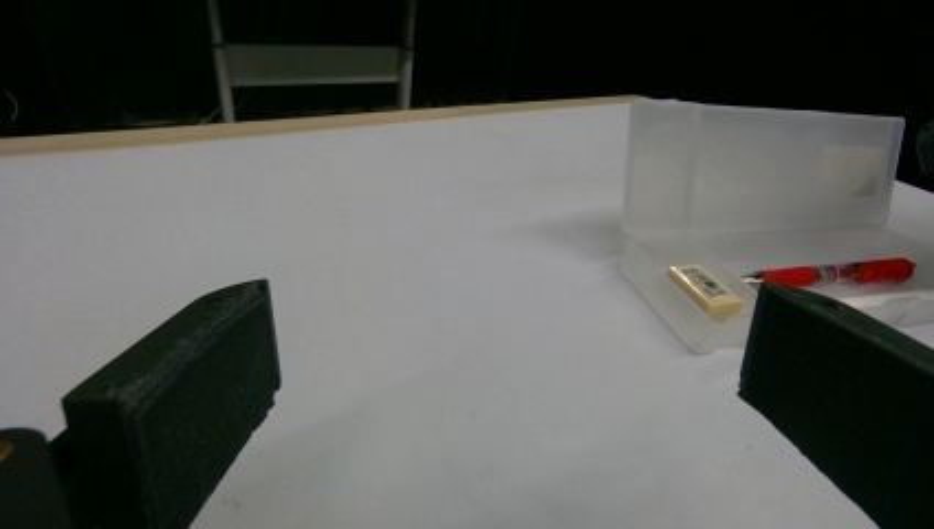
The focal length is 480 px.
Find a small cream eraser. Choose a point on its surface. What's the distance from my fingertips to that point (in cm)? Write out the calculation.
Where the fingertips would meet: pixel (507, 296), depth: about 11.4 cm
Small cream eraser: pixel (708, 292), depth: about 23.8 cm
Ahead = object depth - fingertip depth = 23.8 - 11.4 = 12.4 cm
Right of the fingertips: about 11.0 cm
Down from the fingertips: about 0.6 cm
Distance = sqrt(ahead^2 + right^2 + down^2) = sqrt(12.4^2 + 11.0^2 + 0.6^2) = 16.6 cm
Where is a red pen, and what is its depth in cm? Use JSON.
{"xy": [886, 270], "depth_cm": 29.1}
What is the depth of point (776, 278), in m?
0.264
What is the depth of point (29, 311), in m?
0.194
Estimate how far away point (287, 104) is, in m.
1.694
